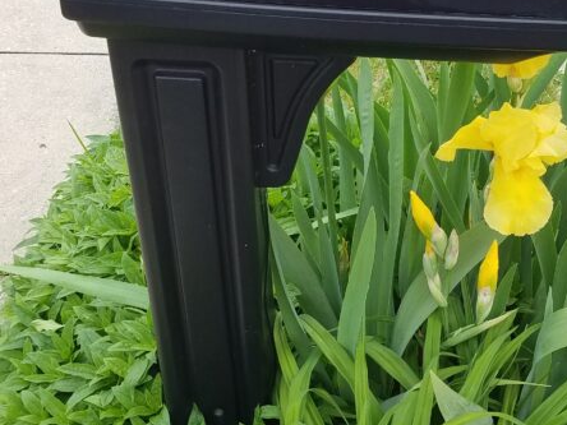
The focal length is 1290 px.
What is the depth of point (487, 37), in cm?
105.7
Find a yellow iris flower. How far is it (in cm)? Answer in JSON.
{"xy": [516, 162], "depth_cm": 117.2}
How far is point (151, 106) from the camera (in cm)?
118.8
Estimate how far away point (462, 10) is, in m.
1.050
